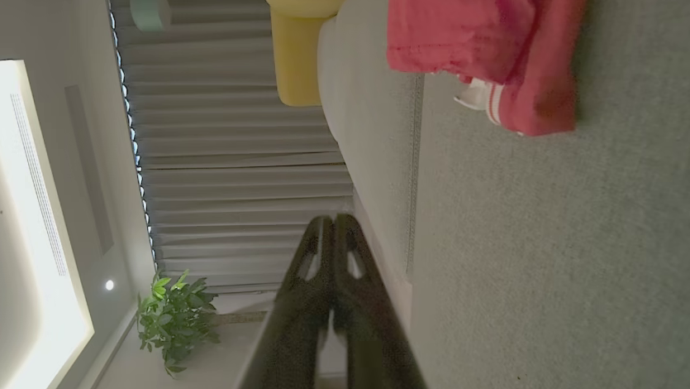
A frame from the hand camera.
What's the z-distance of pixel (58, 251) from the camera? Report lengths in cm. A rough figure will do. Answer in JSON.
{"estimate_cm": 306}
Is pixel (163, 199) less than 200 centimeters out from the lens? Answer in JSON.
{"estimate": false}
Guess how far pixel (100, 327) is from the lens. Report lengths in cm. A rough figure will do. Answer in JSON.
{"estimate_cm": 354}
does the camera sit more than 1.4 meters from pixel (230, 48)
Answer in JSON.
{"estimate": true}
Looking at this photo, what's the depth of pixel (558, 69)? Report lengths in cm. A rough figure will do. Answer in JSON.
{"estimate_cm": 15}
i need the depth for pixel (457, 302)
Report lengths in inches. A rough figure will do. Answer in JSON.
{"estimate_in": 11}
